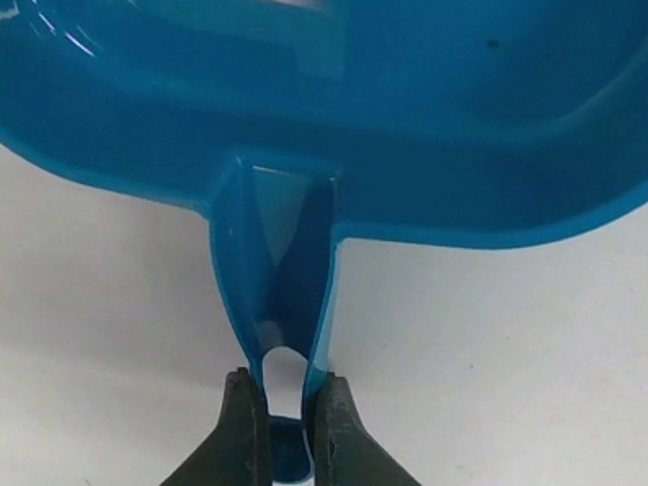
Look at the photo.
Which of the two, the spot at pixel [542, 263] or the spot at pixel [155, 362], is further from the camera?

spot at pixel [155, 362]

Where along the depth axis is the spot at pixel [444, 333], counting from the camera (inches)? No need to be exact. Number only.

5

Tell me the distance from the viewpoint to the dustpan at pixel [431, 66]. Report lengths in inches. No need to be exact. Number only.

4

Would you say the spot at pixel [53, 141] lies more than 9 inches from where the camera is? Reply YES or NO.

NO

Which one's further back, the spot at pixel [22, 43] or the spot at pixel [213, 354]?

spot at pixel [213, 354]

